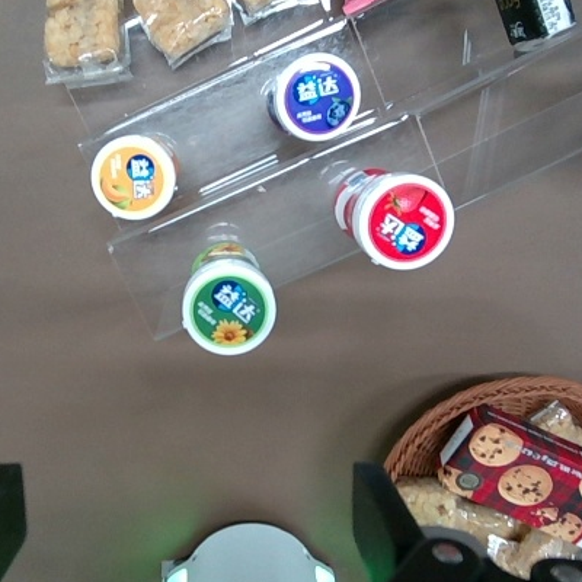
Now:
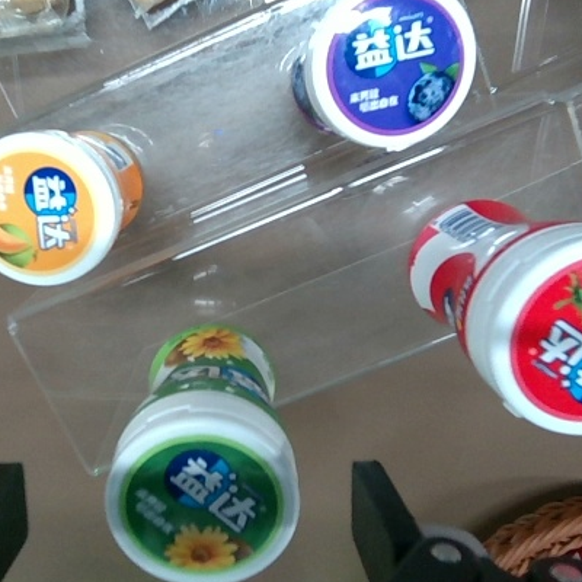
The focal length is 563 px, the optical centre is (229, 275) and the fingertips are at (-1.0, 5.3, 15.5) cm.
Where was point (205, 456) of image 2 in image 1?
[231, 283]
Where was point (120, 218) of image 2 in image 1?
[174, 183]
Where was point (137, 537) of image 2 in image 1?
[198, 329]
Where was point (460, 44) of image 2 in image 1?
[351, 87]
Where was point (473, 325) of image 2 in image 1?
[354, 221]
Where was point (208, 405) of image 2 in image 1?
[230, 262]
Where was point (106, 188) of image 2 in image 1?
[169, 165]
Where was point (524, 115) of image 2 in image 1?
[392, 122]
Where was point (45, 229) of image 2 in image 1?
[137, 187]
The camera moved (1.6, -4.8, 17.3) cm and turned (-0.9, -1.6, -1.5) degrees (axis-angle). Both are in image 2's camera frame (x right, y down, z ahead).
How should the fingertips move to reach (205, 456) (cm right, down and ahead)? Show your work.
Match in image 1: (231, 283)
Lens distortion: small
Corrected for the turn = (231, 283) rotated by (0.9, 1.6, 1.5) degrees = (247, 274)
Shift in y = 274 − 456 = -182 px
Pixels from centre = 274 − 275 = -1 px
Depth = (focal length × move down − pixels from centre × move ahead) / shift = (563 × (-4.8) − (-1) × 17.3) / (-182) = (-2702.4 − (-17.3)) / (-182) = -2685.1 / (-182) = 14.8 cm
Right of the camera = (x − centre x) × depth / focal length = (205 − 229) × 14.8 / 563 = -0.6 cm
Down from the camera = (y − centre y) × depth / focal length = (456 − 275) × 14.8 / 563 = 4.8 cm
From the fingertips = (right, down, depth) − fingertips = (-0.6, 4.8, 14.8) − (-1.0, 5.3, 15.5) = (0.4, -0.5, -0.7) cm
Would the fingertips close on that exact spot? yes
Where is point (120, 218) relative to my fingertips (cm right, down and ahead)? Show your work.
Match in image 1: (174, 183)
Lens distortion: small
Corrected for the turn = (174, 183) rotated by (0.9, 1.6, 1.5) degrees = (192, 173)
Shift in x = 192 − 120 = 72 px
Pixels from centre = 192 − 229 = -37 px
Depth = (focal length × move right − pixels from centre × move ahead) / shift = (563 × 1.6 − (-37) × 17.3) / 72 = (900.8 − (-640.1)) / 72 = 1540.9 / 72 = 21.4 cm
Right of the camera = (x − centre x) × depth / focal length = (120 − 229) × 21.4 / 563 = -4.1 cm
Down from the camera = (y − centre y) × depth / focal length = (218 − 275) × 21.4 / 563 = -2.2 cm
From the fingertips = (right, down, depth) − fingertips = (-4.1, -2.2, 21.4) − (-1.0, 5.3, 15.5) = (-3.1, -7.5, 5.9) cm
Would the fingertips close on that exact spot? no
